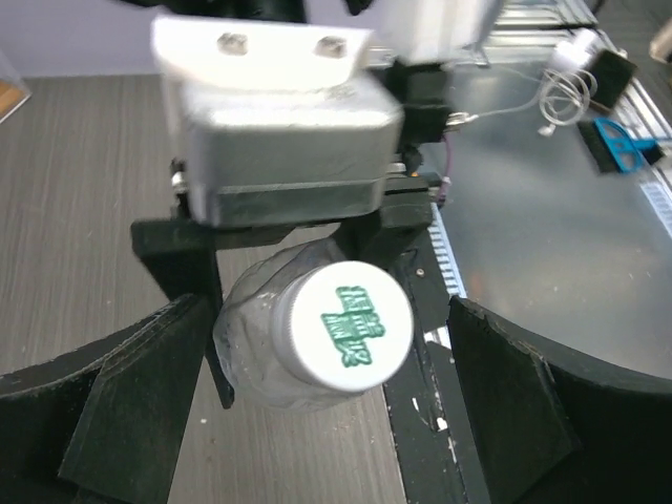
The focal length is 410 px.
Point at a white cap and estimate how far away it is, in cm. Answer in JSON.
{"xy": [343, 317], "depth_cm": 9.2}
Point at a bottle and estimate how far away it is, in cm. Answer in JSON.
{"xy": [313, 328], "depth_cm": 9.0}
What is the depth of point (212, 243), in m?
0.128
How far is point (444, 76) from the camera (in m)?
0.087
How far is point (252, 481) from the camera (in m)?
0.396
